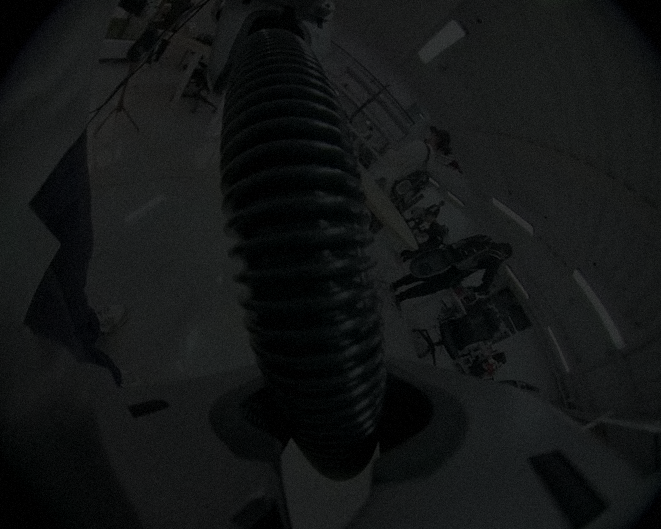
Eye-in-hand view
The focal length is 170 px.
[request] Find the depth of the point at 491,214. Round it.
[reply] It's about 3.4 m away.
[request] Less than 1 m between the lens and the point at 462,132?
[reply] no
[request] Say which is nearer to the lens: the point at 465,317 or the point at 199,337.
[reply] Closer: the point at 199,337
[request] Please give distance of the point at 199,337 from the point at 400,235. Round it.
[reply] I'd say 1.0 m.
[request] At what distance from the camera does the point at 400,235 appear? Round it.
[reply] It's 0.7 m away.
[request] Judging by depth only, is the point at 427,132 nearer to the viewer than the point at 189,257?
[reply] no
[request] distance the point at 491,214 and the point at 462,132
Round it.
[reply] Best guess: 2.4 m.
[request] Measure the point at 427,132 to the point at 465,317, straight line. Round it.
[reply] Roughly 3.9 m in a straight line.
